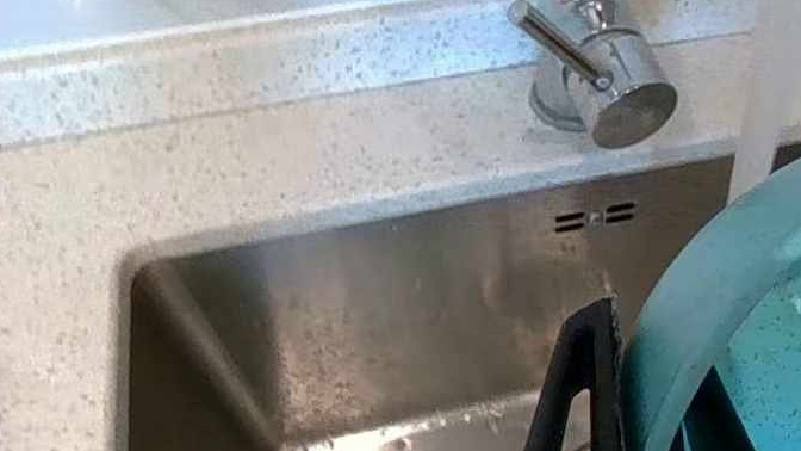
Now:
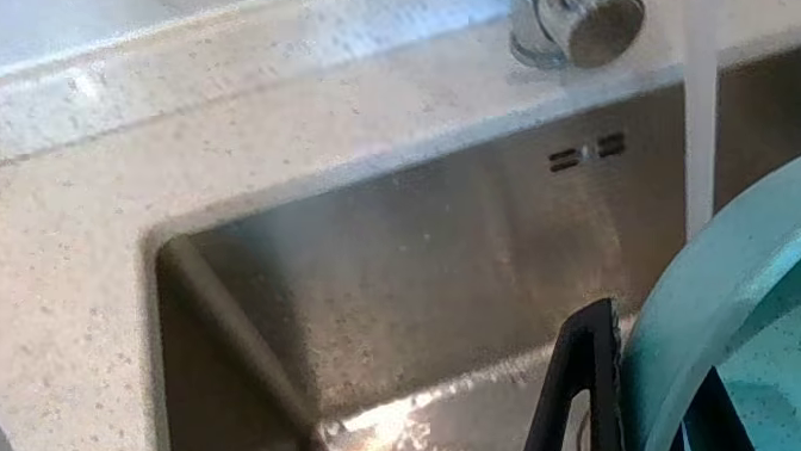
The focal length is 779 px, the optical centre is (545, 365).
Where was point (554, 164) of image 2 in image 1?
[559, 225]
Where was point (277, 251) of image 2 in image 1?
[260, 281]
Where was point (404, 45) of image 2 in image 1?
[419, 80]
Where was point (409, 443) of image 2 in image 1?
out of view
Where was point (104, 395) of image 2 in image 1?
[63, 437]
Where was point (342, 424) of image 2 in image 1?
[307, 449]
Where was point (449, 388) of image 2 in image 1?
[421, 424]
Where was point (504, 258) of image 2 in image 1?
[495, 309]
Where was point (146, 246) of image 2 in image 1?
[123, 268]
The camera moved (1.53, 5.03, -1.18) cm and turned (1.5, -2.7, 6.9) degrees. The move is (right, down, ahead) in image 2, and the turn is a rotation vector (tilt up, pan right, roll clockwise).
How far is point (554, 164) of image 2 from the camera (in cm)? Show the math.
In image 1: (559, 225)
Lens distortion: small
Without the rotation = (559, 225) rotated by (-1.5, 2.7, -6.9) degrees = (580, 243)
Disparity in y = 243 - 164 = 79 px
Pixels from centre = 243 - 365 = -122 px
Depth = (focal length * move down - pixels from centre * move ahead) / disparity = (779 * 5.03 - (-122) * (-1.18)) / 79 = (3918.37 - 143.96) / 79 = 3774.41 / 79 = 47.8 cm
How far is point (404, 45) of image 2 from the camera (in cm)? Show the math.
In image 1: (419, 80)
Lens distortion: small
Without the rotation = (419, 80) rotated by (-1.5, 2.7, -6.9) degrees = (426, 120)
Disparity in y = 120 - 45 = 75 px
Pixels from centre = 120 - 365 = -245 px
Depth = (focal length * move down - pixels from centre * move ahead) / disparity = (779 * 5.03 - (-245) * (-1.18)) / 75 = (3918.37 - 289.1) / 75 = 3629.27 / 75 = 48.4 cm
